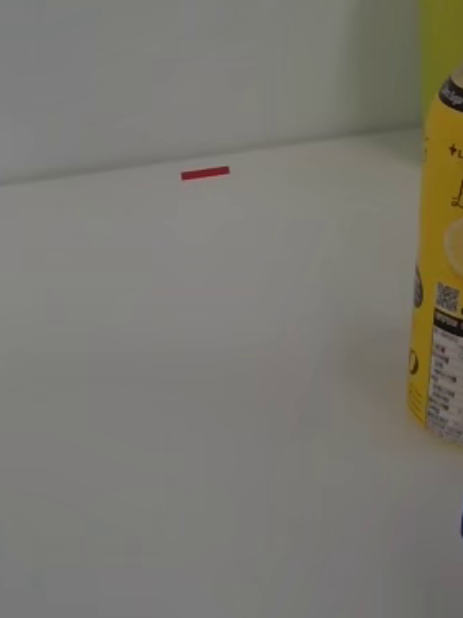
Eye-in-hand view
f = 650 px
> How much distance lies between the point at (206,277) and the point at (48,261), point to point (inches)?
About 5.3 inches.
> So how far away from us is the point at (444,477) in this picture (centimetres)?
About 29.9 centimetres.
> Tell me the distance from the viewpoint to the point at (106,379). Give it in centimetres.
About 38.4 centimetres.
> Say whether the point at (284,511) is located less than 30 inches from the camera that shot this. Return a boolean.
True
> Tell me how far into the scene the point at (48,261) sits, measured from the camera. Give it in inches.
About 20.0 inches.
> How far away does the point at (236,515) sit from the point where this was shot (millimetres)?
About 296 millimetres.
